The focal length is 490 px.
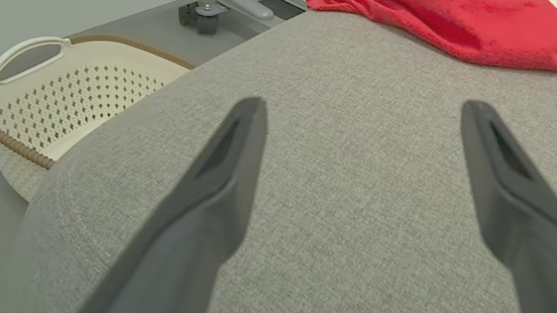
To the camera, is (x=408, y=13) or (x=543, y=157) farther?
(x=408, y=13)

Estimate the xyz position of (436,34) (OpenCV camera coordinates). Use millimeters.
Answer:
(128, -100, 373)

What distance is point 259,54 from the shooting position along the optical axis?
372 millimetres

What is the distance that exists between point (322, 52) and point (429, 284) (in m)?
0.203

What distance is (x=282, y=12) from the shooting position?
3.657 ft

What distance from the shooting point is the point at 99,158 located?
0.300m

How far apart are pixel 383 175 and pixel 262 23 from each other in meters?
0.811

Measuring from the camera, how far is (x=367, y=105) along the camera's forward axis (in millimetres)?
317

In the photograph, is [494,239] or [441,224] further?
[441,224]

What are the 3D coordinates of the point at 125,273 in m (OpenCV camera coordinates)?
(-0.020, 0.016, 0.071)

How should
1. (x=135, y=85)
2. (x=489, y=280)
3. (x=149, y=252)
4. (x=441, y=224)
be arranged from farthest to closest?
(x=135, y=85) → (x=441, y=224) → (x=489, y=280) → (x=149, y=252)

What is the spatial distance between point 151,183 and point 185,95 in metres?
0.079

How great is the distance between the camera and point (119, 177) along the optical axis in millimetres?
285

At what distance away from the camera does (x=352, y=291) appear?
23.1 centimetres

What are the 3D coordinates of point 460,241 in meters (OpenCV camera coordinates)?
(0.093, 0.044, 0.245)

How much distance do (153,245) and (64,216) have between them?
0.231m

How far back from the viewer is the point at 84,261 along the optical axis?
0.265 metres

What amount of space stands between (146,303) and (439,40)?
13.85 inches

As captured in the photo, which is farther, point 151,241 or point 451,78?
point 451,78

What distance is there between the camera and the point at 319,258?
0.241m

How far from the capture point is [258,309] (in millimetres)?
232

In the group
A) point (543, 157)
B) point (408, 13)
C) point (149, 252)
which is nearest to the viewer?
point (149, 252)

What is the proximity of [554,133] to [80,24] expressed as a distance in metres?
0.774
